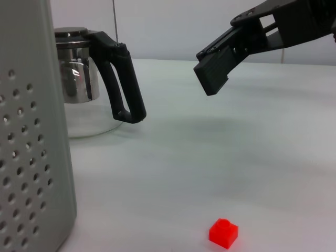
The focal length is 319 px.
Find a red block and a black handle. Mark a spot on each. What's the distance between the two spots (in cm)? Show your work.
Red block: pixel (224, 232), depth ~ 22.7 cm
Black handle: pixel (127, 79), depth ~ 35.6 cm
Difference across the image ~ 15.3 cm
Depth difference = 35.6 - 22.7 = 12.9 cm
Straight-line distance = sqrt(difference across the image**2 + depth difference**2) = sqrt(15.3**2 + 12.9**2) = 20.0 cm
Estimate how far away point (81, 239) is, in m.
0.238
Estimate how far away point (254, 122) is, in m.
0.419
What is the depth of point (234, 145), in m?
0.363
